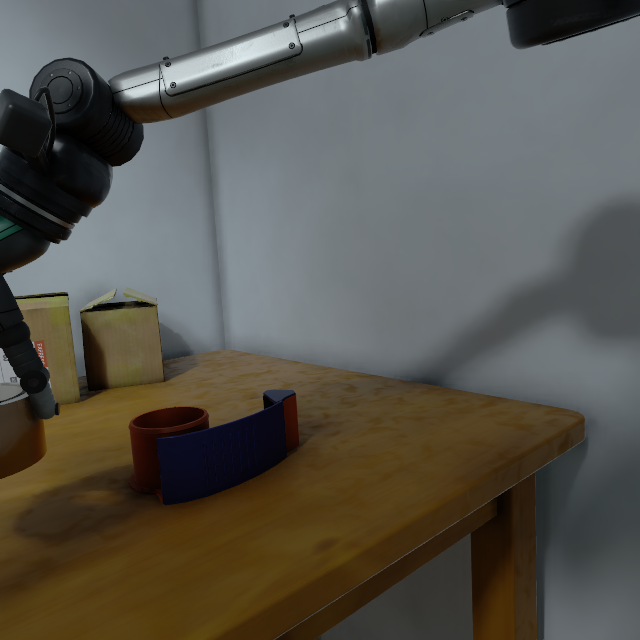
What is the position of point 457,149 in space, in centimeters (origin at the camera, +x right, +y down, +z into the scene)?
(18.7, -23.2, 74.9)

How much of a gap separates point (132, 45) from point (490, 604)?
1.134 meters

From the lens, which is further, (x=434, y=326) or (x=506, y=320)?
(x=434, y=326)

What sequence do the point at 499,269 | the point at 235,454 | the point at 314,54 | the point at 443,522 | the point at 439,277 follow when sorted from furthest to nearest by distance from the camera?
the point at 439,277 > the point at 499,269 > the point at 235,454 > the point at 443,522 > the point at 314,54

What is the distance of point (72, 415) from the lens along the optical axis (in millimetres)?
770

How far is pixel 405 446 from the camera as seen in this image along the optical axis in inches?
22.76

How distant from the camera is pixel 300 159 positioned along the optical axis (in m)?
0.989

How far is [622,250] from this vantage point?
611mm

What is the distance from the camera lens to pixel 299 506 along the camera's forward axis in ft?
1.503

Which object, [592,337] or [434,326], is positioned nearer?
[592,337]

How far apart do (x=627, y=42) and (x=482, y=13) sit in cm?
19.1

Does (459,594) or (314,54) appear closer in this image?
(314,54)

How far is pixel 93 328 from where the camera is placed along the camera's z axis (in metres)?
0.897

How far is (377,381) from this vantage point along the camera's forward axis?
85.8 cm

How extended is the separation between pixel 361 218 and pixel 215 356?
451 mm

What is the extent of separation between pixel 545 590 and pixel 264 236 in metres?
0.763

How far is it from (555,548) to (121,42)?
44.93 inches

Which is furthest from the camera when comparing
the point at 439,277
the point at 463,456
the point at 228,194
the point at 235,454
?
the point at 228,194

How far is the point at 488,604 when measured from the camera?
667 millimetres

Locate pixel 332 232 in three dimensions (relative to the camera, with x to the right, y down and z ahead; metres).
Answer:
(0.022, -0.152, 0.952)

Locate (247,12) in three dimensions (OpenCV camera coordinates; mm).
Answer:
(-138, -585, 1046)

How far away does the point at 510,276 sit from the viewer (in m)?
0.715

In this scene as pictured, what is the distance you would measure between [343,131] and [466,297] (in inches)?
13.77
